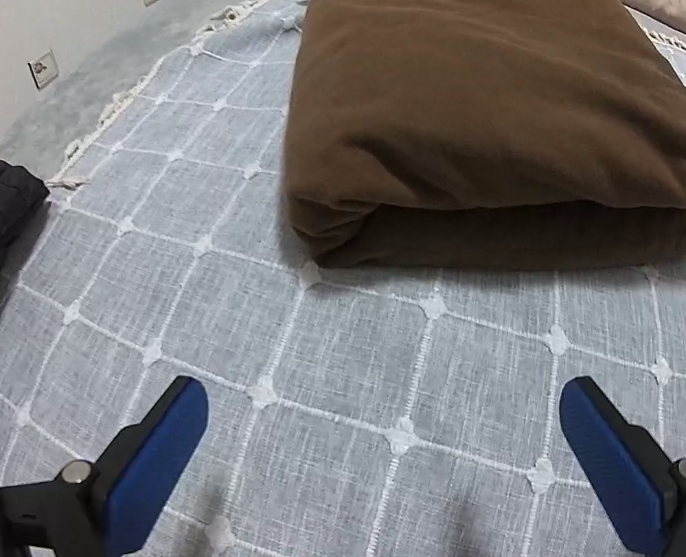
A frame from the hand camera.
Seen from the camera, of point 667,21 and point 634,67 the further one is point 667,21.
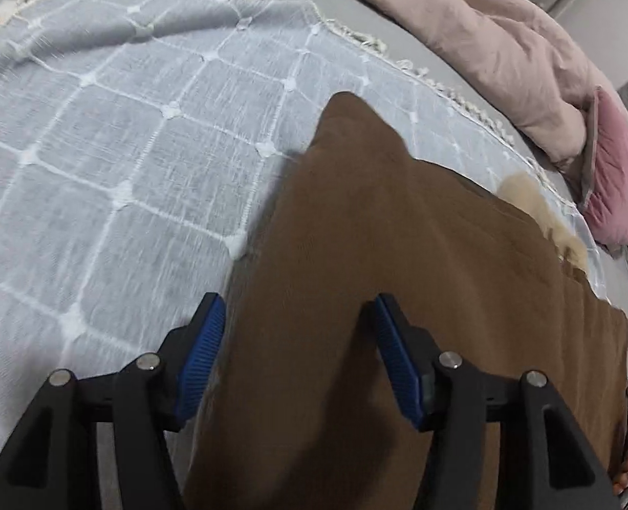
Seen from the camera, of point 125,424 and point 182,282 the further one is point 182,282.
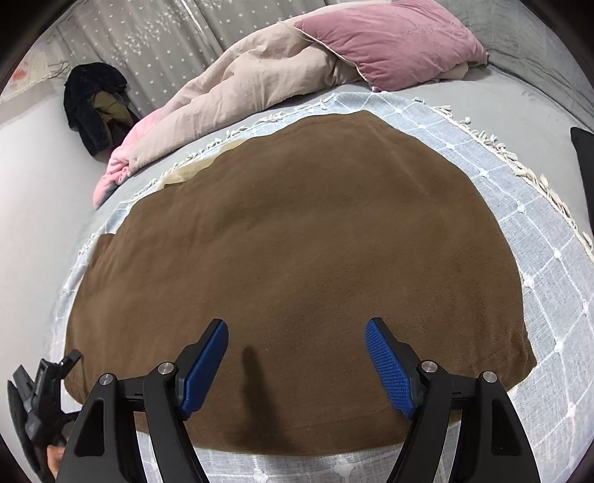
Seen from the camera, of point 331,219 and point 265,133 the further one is point 265,133.
